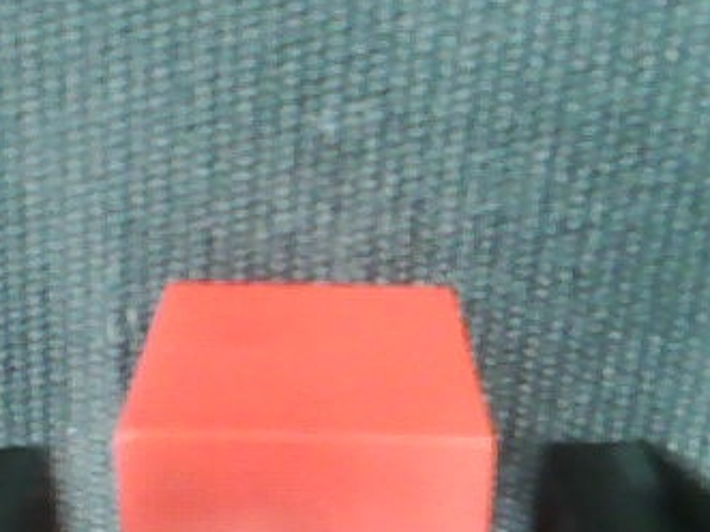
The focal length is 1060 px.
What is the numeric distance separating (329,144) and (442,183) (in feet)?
0.043

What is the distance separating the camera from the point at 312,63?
0.362ft

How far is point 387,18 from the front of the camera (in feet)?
0.357

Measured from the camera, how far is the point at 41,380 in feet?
0.411

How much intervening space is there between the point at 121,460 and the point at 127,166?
1.42 inches

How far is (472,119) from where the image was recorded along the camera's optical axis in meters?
0.113

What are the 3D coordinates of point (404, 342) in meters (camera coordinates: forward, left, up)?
(0.107, -0.005, -0.008)

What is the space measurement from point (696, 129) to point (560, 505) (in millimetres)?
41

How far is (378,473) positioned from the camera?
0.092 metres

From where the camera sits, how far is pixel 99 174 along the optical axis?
115 mm

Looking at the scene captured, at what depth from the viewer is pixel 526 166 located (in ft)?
0.378

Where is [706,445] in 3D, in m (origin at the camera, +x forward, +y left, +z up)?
(0.128, -0.041, -0.021)

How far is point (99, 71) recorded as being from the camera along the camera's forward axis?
11.0cm

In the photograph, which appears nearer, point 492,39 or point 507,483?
point 492,39

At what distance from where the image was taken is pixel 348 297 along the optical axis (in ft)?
0.385

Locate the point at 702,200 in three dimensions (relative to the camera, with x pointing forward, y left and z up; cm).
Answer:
(11.7, -3.7, 0.7)

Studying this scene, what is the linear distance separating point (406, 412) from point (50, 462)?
0.173ft
